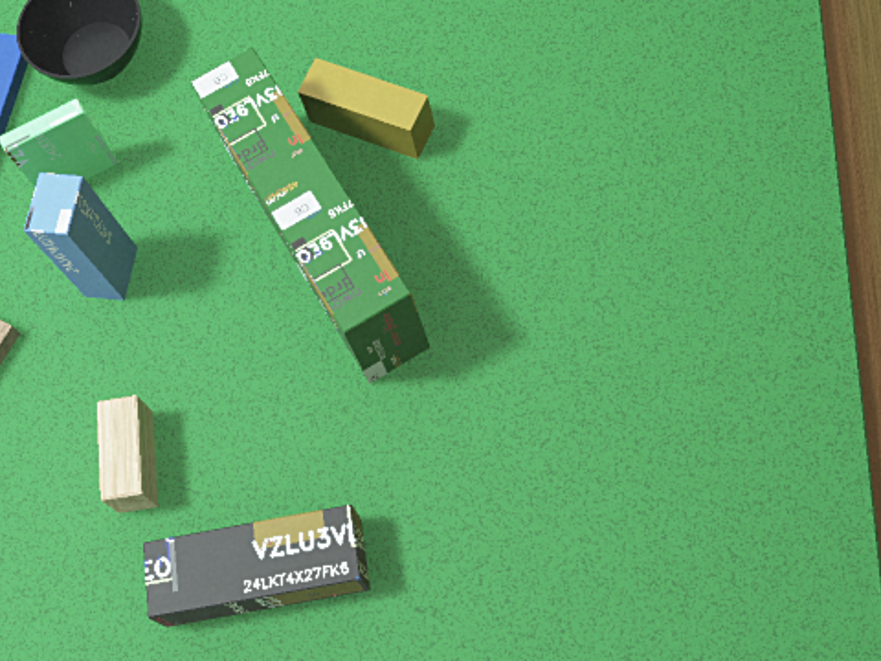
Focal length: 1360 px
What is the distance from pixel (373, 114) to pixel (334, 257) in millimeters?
133
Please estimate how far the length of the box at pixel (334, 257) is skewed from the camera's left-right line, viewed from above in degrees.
60
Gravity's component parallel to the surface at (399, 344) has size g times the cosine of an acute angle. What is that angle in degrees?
0
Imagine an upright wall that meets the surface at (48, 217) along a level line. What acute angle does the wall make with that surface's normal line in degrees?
0
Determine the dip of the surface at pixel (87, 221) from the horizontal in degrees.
90
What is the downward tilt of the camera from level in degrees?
68
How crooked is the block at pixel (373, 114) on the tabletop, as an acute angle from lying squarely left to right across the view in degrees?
24
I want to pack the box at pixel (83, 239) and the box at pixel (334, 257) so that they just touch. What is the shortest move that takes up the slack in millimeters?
83
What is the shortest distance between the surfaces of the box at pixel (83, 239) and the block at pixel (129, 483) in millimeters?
79
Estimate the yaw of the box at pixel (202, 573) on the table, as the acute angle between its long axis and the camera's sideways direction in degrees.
9
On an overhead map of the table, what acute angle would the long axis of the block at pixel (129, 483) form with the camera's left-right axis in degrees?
82
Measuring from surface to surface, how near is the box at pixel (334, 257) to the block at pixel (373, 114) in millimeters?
13
